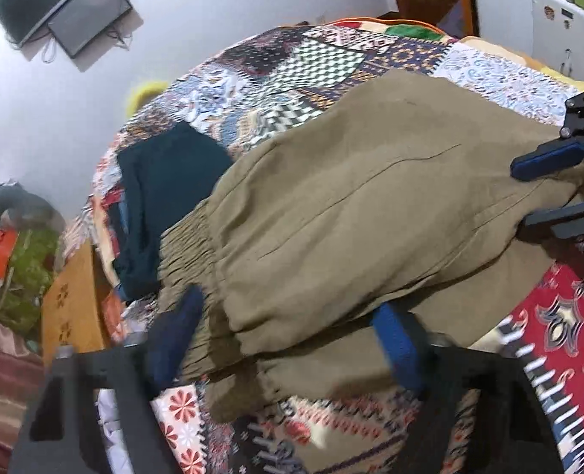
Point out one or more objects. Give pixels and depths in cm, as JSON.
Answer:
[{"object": "folded dark teal garment", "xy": [165, 187], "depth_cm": 39.3}, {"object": "olive pants", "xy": [370, 209], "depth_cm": 11.2}, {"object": "wooden board", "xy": [71, 297], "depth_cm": 47.8}, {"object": "elastic waistband", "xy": [185, 252], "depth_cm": 18.7}]

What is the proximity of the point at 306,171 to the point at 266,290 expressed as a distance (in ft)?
0.340

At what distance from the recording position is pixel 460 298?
0.094 m

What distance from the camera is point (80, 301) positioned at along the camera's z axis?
454mm

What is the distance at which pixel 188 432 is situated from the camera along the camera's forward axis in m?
0.216

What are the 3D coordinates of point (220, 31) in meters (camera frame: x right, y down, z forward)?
(-0.402, -1.159, 1.114)

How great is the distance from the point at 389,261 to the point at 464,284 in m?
0.039

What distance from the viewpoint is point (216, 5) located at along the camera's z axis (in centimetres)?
98.7

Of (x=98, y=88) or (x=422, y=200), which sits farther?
(x=98, y=88)

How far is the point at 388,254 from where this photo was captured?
3.87 inches

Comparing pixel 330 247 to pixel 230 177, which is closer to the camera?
pixel 330 247

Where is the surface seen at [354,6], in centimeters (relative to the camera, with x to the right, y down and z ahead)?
(51.0, -178.9, 141.9)

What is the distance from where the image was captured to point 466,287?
9.4 cm

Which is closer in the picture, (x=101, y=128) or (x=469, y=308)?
(x=469, y=308)

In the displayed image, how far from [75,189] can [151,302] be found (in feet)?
4.489

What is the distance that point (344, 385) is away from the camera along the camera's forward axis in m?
0.101

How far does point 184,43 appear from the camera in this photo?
41.25 inches

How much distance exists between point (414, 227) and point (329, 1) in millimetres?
2071
